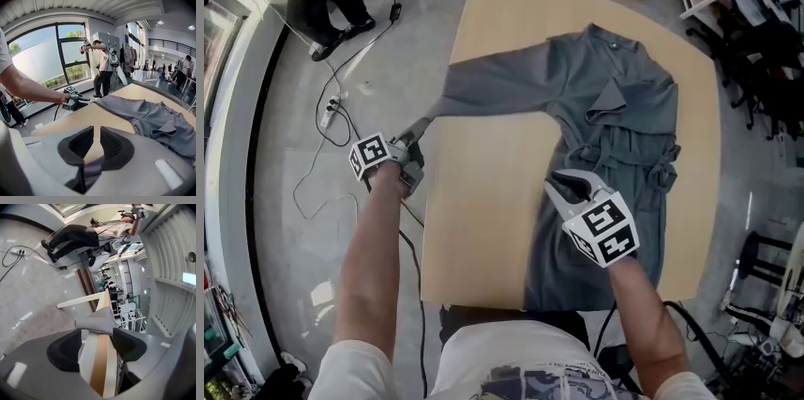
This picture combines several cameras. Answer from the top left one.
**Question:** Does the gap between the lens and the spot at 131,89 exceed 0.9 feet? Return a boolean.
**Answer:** True

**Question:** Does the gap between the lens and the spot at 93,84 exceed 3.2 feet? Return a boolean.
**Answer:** True

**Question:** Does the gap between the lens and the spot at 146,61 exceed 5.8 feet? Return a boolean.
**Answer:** True

